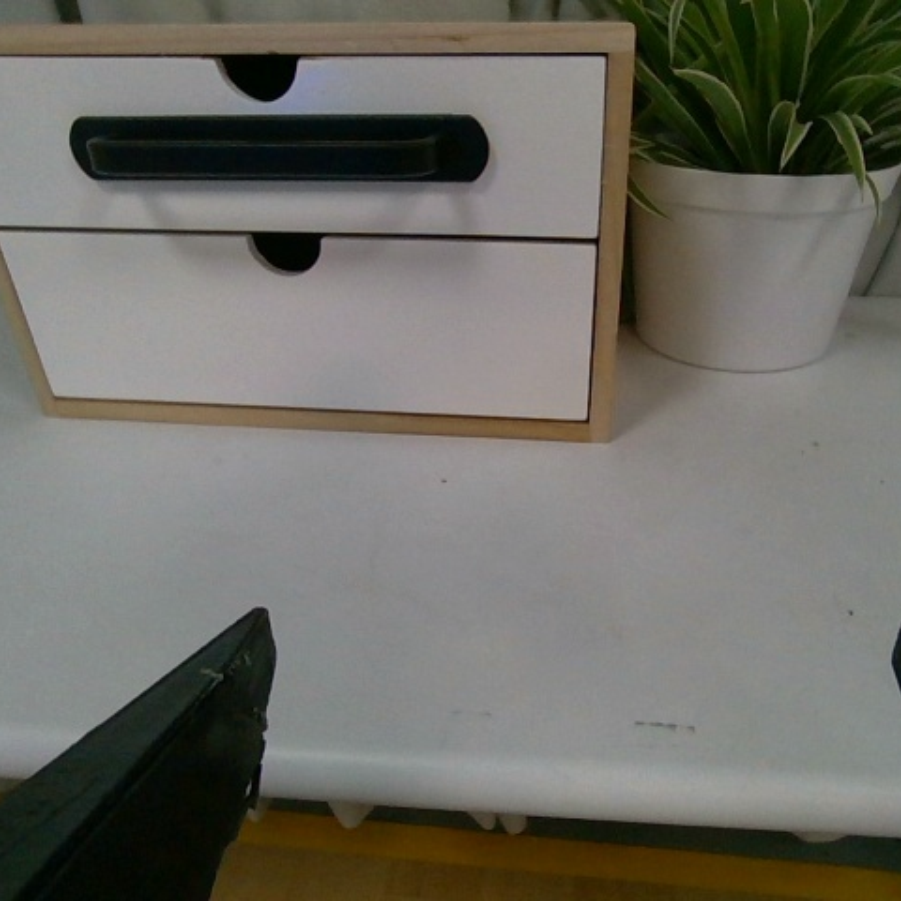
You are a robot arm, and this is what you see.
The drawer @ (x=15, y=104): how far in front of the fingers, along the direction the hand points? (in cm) 31.8 cm
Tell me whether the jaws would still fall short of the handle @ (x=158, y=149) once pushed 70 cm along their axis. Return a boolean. False
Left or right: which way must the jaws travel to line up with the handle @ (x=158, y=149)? Left
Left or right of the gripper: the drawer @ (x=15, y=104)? Left
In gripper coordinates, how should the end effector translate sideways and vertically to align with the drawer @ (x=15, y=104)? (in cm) Left: 24.6 cm / up: 3.9 cm
